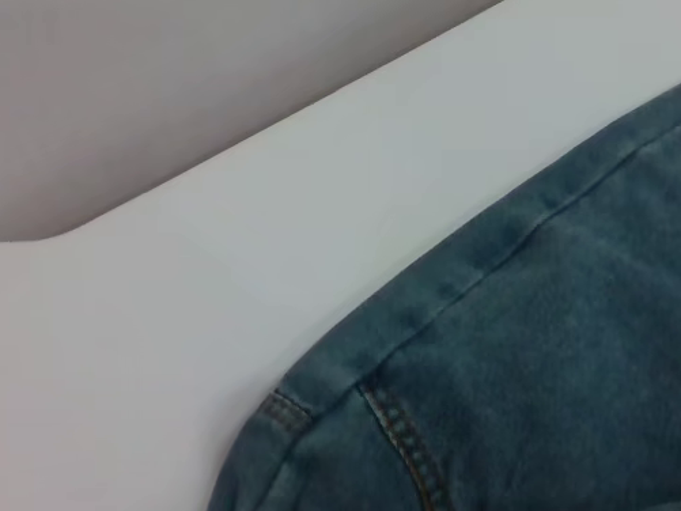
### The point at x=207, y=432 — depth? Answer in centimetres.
32.2

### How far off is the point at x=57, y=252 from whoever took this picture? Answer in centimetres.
37.7

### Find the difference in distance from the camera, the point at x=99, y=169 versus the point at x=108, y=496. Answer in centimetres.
9.1

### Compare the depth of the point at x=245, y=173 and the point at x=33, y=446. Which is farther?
point at x=245, y=173

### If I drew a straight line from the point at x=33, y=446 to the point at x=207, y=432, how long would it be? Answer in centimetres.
6.8

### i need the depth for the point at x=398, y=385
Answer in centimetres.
31.2

